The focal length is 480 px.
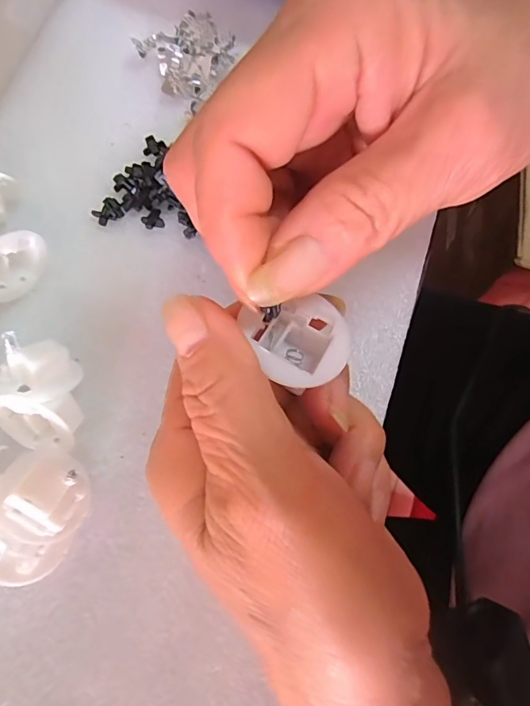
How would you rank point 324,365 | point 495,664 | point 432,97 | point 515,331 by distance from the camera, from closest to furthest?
point 432,97 → point 324,365 → point 495,664 → point 515,331

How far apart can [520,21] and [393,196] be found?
0.047m

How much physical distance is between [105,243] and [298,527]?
0.166m

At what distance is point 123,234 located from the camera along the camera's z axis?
21.9cm

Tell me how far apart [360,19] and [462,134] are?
0.108ft

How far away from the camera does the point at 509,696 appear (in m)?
0.163

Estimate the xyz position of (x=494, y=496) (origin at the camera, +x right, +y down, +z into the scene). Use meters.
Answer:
(0.145, 0.090, 0.303)

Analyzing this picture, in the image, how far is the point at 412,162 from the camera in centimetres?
11.0

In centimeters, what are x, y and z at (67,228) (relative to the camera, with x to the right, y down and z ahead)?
(-9.3, -5.9, 22.3)

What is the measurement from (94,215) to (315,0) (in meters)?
0.150

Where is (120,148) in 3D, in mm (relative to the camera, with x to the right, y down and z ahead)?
(-71, -101, 232)

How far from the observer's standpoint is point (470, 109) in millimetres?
103

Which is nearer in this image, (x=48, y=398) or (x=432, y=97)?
(x=432, y=97)

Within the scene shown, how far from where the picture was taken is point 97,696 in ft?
0.560

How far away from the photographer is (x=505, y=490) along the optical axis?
29.9 cm

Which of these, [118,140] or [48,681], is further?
[118,140]

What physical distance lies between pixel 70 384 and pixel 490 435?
343 millimetres

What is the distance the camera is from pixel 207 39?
0.241 m

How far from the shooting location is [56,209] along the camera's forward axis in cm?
22.6

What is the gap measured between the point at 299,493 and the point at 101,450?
112mm

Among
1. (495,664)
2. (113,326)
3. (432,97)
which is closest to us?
(432,97)

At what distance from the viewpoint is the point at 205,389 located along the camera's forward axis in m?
0.119
